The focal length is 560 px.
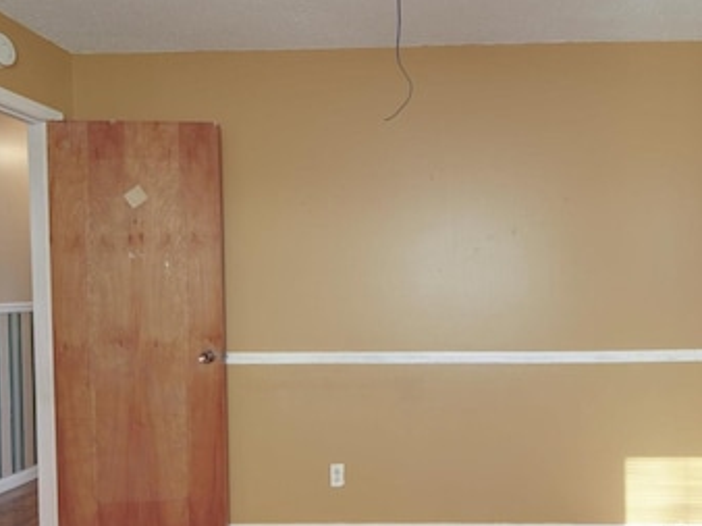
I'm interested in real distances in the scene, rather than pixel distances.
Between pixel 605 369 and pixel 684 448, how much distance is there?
1.83 feet

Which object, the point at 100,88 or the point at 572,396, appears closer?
the point at 572,396

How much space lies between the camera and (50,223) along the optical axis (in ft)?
10.4

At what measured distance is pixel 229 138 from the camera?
318cm

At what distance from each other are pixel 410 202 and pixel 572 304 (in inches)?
38.9

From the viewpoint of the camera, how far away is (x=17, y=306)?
4.46m

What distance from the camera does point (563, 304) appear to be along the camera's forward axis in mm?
2727

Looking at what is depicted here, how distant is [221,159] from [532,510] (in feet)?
7.96

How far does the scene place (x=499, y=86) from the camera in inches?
113

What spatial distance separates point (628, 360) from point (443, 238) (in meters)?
1.14

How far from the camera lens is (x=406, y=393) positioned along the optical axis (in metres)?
2.89

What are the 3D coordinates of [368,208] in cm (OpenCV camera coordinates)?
(12, -27, 299)

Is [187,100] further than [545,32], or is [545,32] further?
[187,100]

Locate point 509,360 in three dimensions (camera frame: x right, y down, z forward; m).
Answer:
(0.83, 0.50, 2.77)

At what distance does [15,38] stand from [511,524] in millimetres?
3317

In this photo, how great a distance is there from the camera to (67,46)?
10.9ft

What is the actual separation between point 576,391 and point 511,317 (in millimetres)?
505

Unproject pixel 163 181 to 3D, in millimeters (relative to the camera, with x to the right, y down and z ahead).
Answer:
(-887, -390, 3082)

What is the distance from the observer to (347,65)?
305cm

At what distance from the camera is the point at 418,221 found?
2.93 m
